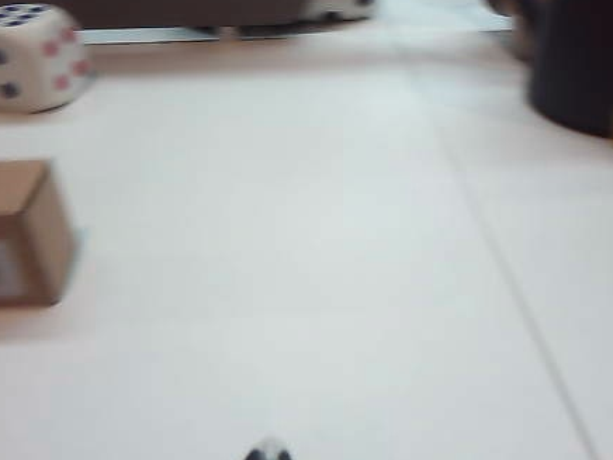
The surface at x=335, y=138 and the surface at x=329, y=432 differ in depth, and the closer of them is the surface at x=329, y=432.
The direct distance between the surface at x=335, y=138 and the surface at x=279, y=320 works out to 23 cm.
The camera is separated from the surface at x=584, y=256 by 41 cm.
